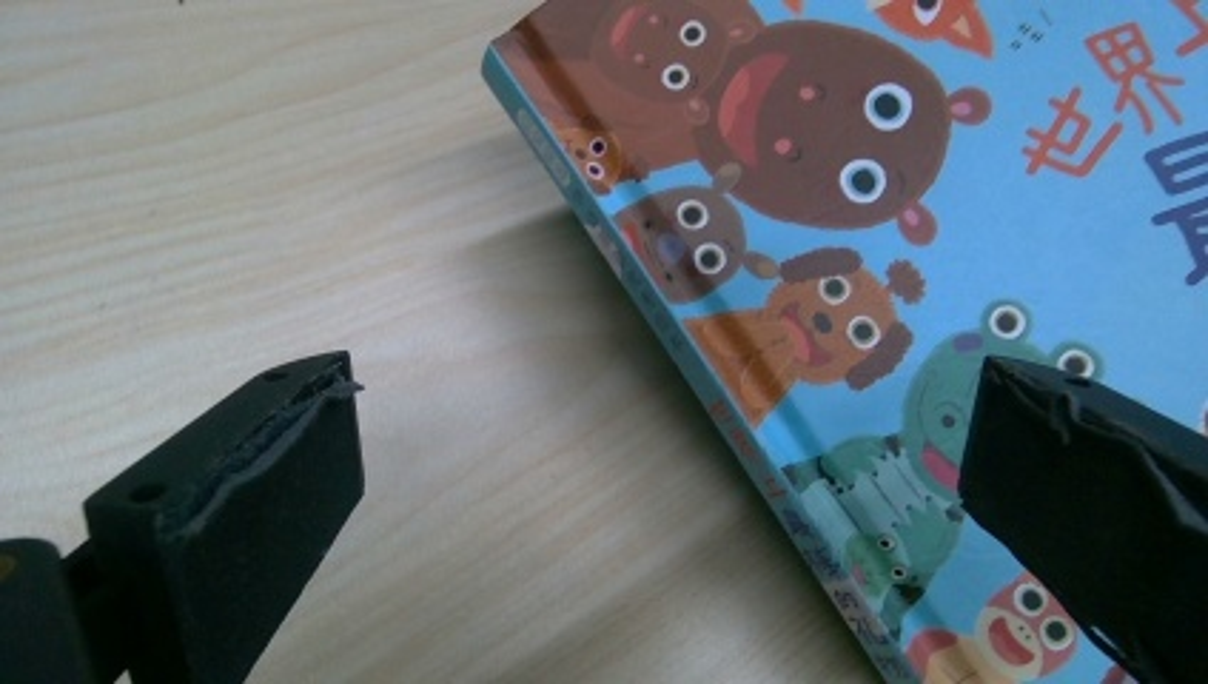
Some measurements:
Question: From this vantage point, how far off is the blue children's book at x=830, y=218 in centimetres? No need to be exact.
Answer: 12 cm

